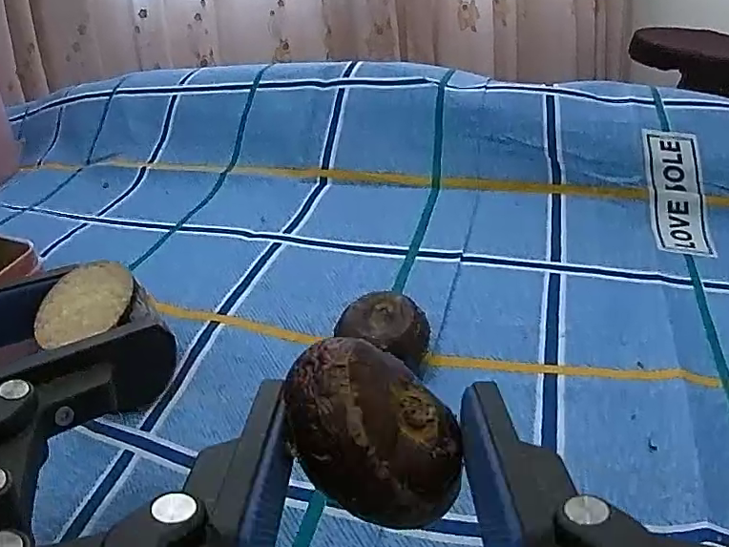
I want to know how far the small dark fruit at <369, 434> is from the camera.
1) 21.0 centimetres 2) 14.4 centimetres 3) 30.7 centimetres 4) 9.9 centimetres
4) 9.9 centimetres
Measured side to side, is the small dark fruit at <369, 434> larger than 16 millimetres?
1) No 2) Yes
2) Yes
